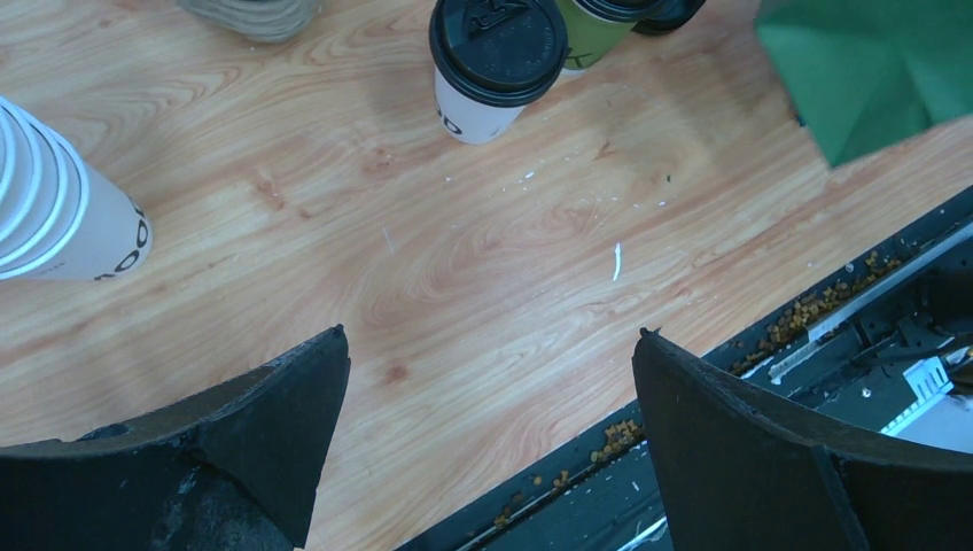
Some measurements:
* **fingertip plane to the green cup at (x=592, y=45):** 0.307 meters
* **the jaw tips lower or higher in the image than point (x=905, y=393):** higher
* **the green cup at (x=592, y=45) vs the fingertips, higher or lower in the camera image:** higher
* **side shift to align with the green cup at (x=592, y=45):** 0.076 meters to the right
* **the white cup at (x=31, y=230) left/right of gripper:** left
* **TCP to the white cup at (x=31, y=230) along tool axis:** 0.081 meters
